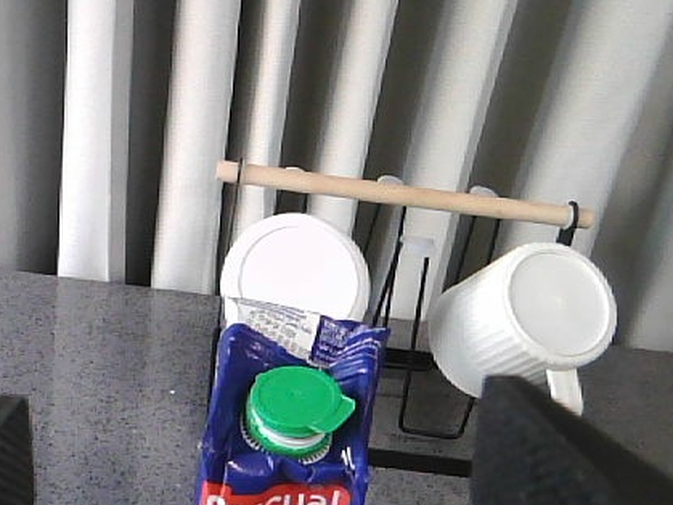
[request] Check: the surface at (151, 406) nearer than 1.3 m to camera?
(A) Yes (B) No
[reply] A
[request] Check: the surface at (142, 370) nearer than 1.2 m to camera?
(A) Yes (B) No
[reply] A
[request] Check: the surface at (513, 418) nearer than 0.15 m to camera?
(A) Yes (B) No
[reply] A
[request] Check: the surface at (275, 242) nearer than 0.3 m to camera?
(A) Yes (B) No
[reply] B
[request] Check: the surface at (383, 330) nearer than 0.5 m to camera?
(A) Yes (B) No
[reply] A
[request] Check: the surface at (588, 131) nearer than 1 m to camera?
(A) No (B) Yes
[reply] B
[request] Camera distance of the surface at (587, 222)?
(A) 0.525 m (B) 4.094 m (C) 1.041 m (D) 2.064 m
[reply] A
[request] Now find how far the surface at (587, 222) is from the surface at (513, 418).
(A) 0.228 m (B) 0.448 m (C) 0.116 m
[reply] B
